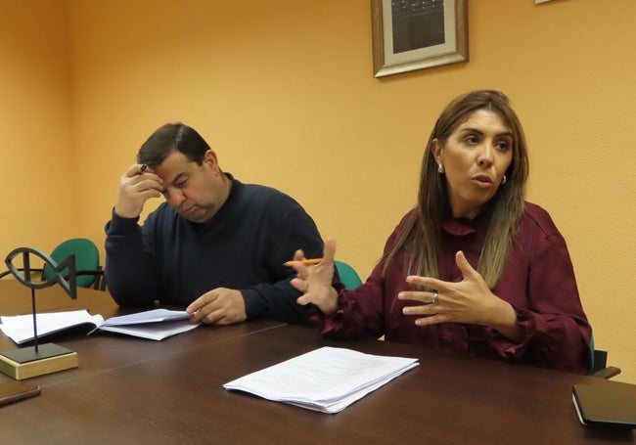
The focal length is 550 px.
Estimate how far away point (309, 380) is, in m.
0.994
